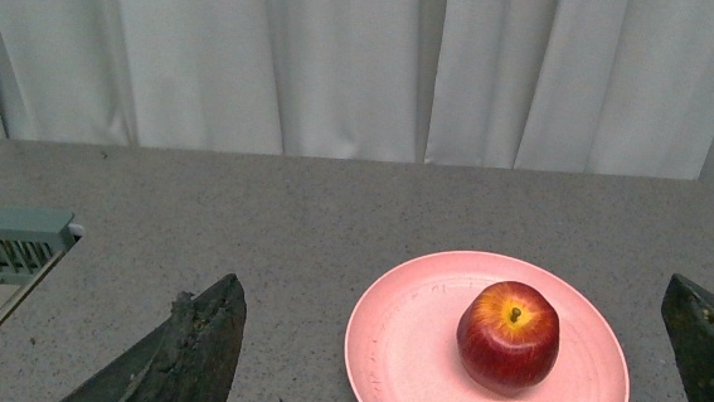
The sideways direction that takes the gripper away from the apple is left.
best vertical move in the frame to get away from the apple: up
